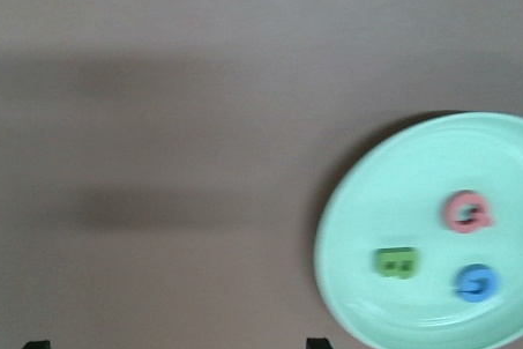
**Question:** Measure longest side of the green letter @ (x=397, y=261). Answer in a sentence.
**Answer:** At full length, the green letter @ (x=397, y=261) measures close to 34 millimeters.

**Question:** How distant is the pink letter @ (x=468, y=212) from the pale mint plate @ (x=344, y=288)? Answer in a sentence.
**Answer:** distance from the pale mint plate to the pink letter @ (x=468, y=212) is roughly 108 millimeters

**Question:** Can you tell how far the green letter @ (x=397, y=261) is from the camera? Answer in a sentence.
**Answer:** As far as I can tell, the green letter @ (x=397, y=261) is 343 millimeters from the camera.

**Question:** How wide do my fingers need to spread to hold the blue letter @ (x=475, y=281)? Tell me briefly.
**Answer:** The estimated width of the blue letter @ (x=475, y=281) is 31 millimeters.

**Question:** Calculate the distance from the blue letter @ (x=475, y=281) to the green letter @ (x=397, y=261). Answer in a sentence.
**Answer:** The direct distance between the blue letter @ (x=475, y=281) and the green letter @ (x=397, y=261) works out to 65 millimeters.

